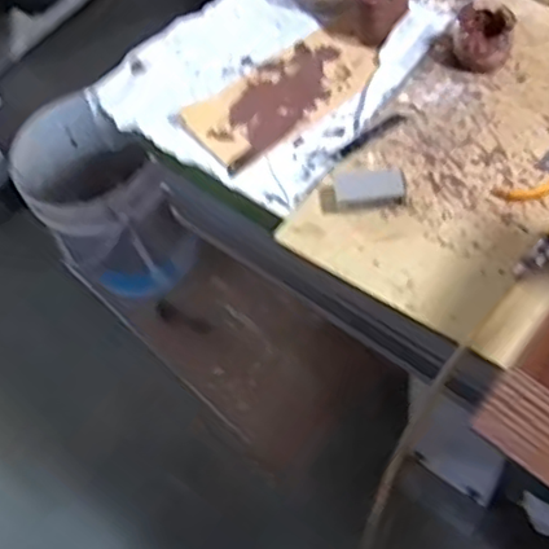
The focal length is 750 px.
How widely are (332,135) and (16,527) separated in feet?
3.781

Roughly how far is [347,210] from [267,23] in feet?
1.048

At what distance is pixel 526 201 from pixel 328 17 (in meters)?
0.362

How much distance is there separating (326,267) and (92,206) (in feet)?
2.997

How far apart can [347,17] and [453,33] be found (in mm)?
133

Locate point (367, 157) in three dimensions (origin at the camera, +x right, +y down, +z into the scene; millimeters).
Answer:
(98, -124, 785)

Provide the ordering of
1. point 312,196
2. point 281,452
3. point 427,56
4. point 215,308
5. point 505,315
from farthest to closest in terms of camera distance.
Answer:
point 215,308, point 281,452, point 427,56, point 312,196, point 505,315

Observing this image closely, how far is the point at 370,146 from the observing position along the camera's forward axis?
2.600 ft

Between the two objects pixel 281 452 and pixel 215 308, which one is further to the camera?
pixel 215 308

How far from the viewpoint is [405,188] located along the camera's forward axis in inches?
29.10

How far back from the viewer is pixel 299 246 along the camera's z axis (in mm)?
733

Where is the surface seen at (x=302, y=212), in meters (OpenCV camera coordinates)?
(0.029, -0.062, 0.758)

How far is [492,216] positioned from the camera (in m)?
0.726

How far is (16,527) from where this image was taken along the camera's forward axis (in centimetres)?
156.8

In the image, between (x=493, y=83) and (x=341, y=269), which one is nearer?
(x=341, y=269)

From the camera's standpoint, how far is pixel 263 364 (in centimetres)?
167.8

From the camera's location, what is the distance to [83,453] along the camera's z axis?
1.577m

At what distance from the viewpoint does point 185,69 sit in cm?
89.5

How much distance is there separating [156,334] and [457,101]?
1.150 metres

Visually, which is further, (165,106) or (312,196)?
(165,106)

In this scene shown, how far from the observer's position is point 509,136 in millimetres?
777

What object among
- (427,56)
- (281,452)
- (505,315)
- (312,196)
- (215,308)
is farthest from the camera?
(215,308)

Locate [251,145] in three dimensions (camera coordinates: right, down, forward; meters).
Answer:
(-0.024, -0.142, 0.829)
